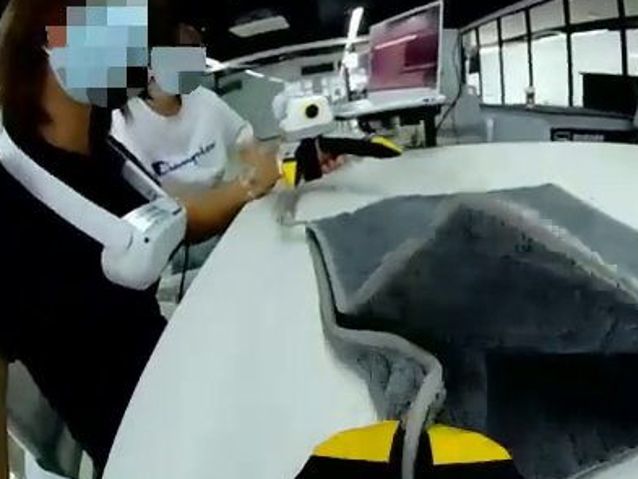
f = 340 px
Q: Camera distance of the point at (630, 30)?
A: 189.7 cm
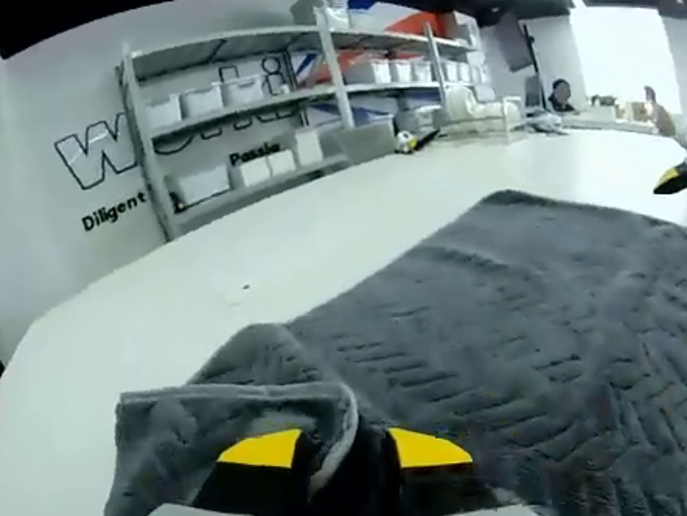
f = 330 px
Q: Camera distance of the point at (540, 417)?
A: 12.2 cm
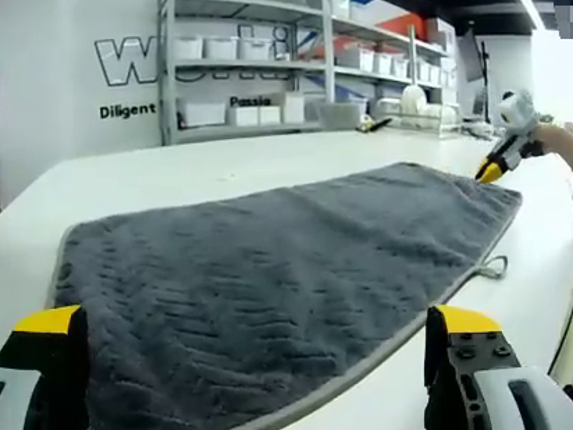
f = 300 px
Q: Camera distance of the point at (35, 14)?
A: 134.7 cm
